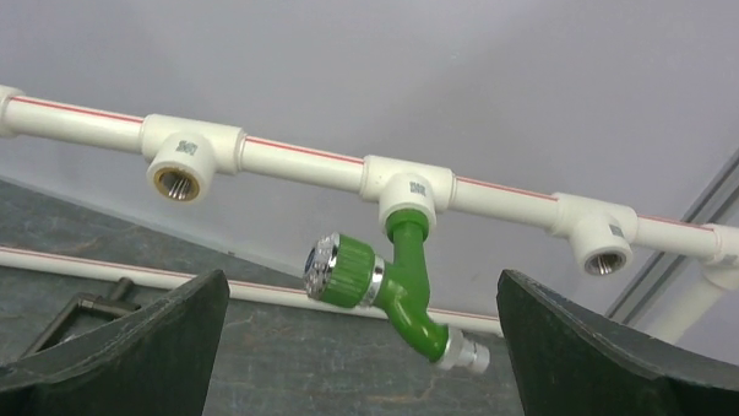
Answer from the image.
[request] tool tip to the tee-seated green faucet, distance please
[reply] 94 mm
